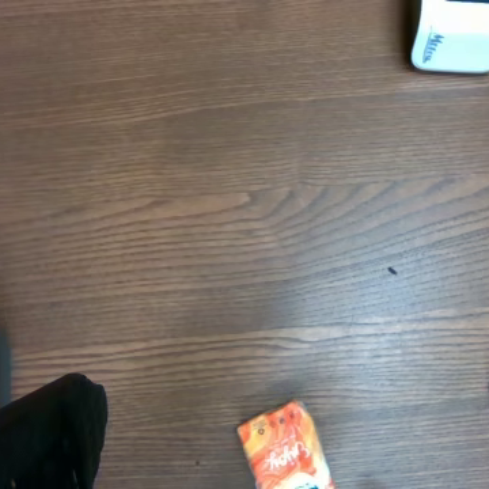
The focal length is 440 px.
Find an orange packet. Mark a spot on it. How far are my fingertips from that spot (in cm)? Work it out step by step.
Where the fingertips would meet: pixel (306, 402), depth ≈ 9.5 cm
Orange packet: pixel (279, 435), depth ≈ 32.3 cm
Forward = object depth - fingertip depth = 32.3 - 9.5 = 22.8 cm
Right of the fingertips ≈ -2.2 cm
Down from the fingertips ≈ 10.5 cm
Straight-line distance = √(forward² + right² + down²) = √(22.8² + (-2.2)² + 10.5²) = 25.2 cm
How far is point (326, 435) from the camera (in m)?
0.35
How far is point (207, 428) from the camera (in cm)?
34.8
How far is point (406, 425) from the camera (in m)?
0.35
